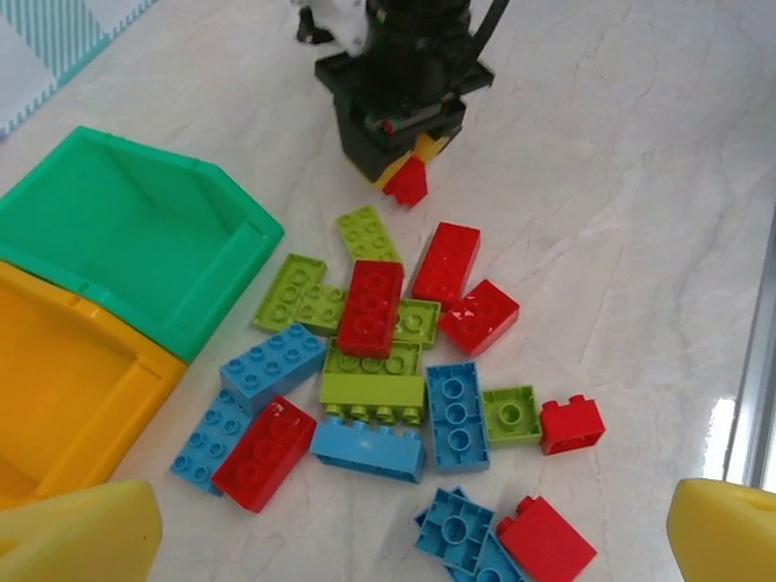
Turning the photo 90 degrees so its right edge becomes the bottom, would the blue brick at column 276, row 365 be below or above the gripper?
=> above
If something is placed just left of the lime green brick at column 513, row 422 in the picture, is it on the side of the lime green brick at column 513, row 422 that faces the blue brick at column 276, row 365?
=> yes
From the camera's view, does putting your hand on the right side of the lime green brick at column 513, row 422 and pushing move the lime green brick at column 513, row 422 toward the blue lego at column 348, row 445?
=> yes
